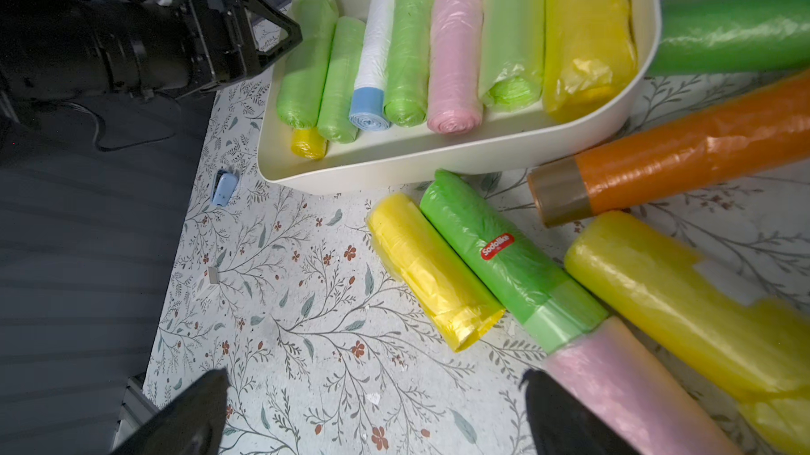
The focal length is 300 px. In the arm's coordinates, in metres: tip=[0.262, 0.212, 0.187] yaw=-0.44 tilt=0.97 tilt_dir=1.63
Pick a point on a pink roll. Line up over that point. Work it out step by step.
Pink roll: pixel (637, 409)
Going straight down, the gripper lands at: (511, 357)
Offset right in the picture ≈ 0.069 m
Offset up in the picture ≈ -0.017 m
Picture right, in the arm's axes = (cos(yaw), sin(yaw)) = (cos(-0.44), sin(-0.44)) = (0.905, -0.426)
Picture up, in the arm's axes = (-sin(yaw), cos(yaw)) = (0.426, 0.905)
Move = offset right * picture right + offset up * picture up = 0.069 * (0.905, -0.426) + (-0.017) * (0.426, 0.905) = (0.055, -0.045) m
Target = tip + move = (0.262, 0.212) + (0.055, -0.045) = (0.317, 0.167) m
Distance to move = sqrt(0.055^2 + (-0.045)^2) = 0.071 m
Lined up before moving (within 0.02 m)? 0.071 >= 0.02, so no
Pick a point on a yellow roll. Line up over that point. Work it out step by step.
Yellow roll: pixel (432, 273)
Going straight down, the gripper lands at: (511, 357)
Offset right in the picture ≈ -0.040 m
Offset up in the picture ≈ 0.057 m
Picture right, in the arm's axes = (cos(yaw), sin(yaw)) = (cos(-0.44), sin(-0.44)) = (0.905, -0.426)
Picture up, in the arm's axes = (-sin(yaw), cos(yaw)) = (0.426, 0.905)
Move = offset right * picture right + offset up * picture up = -0.040 * (0.905, -0.426) + 0.057 * (0.426, 0.905) = (-0.012, 0.069) m
Target = tip + move = (0.262, 0.212) + (-0.012, 0.069) = (0.250, 0.281) m
Distance to move = sqrt((-0.012)^2 + 0.069^2) = 0.070 m
Lined up before moving (within 0.02 m)? 0.070 >= 0.02, so no
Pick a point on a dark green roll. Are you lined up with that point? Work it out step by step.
Dark green roll: pixel (505, 259)
Going straight down, the gripper lands at: (511, 357)
Offset right in the picture ≈ 0.014 m
Offset up in the picture ≈ 0.063 m
Picture right, in the arm's axes = (cos(yaw), sin(yaw)) = (cos(-0.44), sin(-0.44)) = (0.905, -0.426)
Picture up, in the arm's axes = (-sin(yaw), cos(yaw)) = (0.426, 0.905)
Move = offset right * picture right + offset up * picture up = 0.014 * (0.905, -0.426) + 0.063 * (0.426, 0.905) = (0.040, 0.051) m
Target = tip + move = (0.262, 0.212) + (0.040, 0.051) = (0.302, 0.263) m
Distance to move = sqrt(0.040^2 + 0.051^2) = 0.065 m
Lined up (within 0.02 m)? 0.065 >= 0.02, so no
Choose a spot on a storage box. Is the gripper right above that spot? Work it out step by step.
Storage box: pixel (428, 158)
Going straight down, the gripper lands at: (511, 357)
Offset right in the picture ≈ -0.027 m
Offset up in the picture ≈ 0.135 m
Picture right, in the arm's axes = (cos(yaw), sin(yaw)) = (cos(-0.44), sin(-0.44)) = (0.905, -0.426)
Picture up, in the arm's axes = (-sin(yaw), cos(yaw)) = (0.426, 0.905)
Move = offset right * picture right + offset up * picture up = -0.027 * (0.905, -0.426) + 0.135 * (0.426, 0.905) = (0.033, 0.134) m
Target = tip + move = (0.262, 0.212) + (0.033, 0.134) = (0.295, 0.346) m
Distance to move = sqrt(0.033^2 + 0.134^2) = 0.138 m
Lined up (within 0.02 m)? 0.138 >= 0.02, so no
